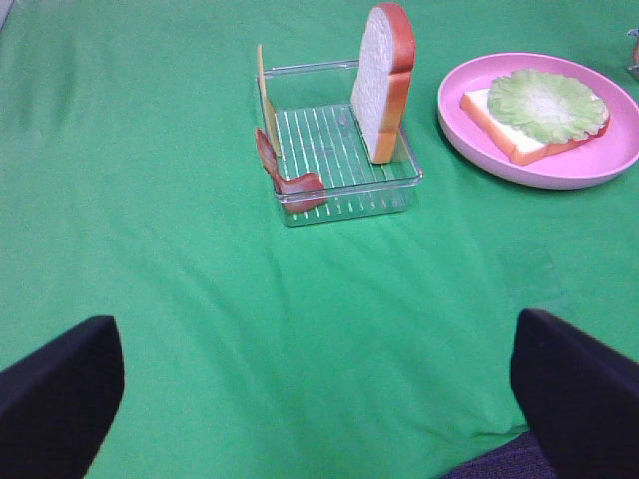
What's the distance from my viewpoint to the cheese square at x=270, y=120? 49.6 centimetres
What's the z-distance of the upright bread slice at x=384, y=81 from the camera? 45.1 centimetres
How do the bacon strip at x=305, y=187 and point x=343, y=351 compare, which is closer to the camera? point x=343, y=351
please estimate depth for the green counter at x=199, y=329 39.8 centimetres
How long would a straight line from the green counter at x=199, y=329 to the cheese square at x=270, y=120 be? 21.8 centimetres
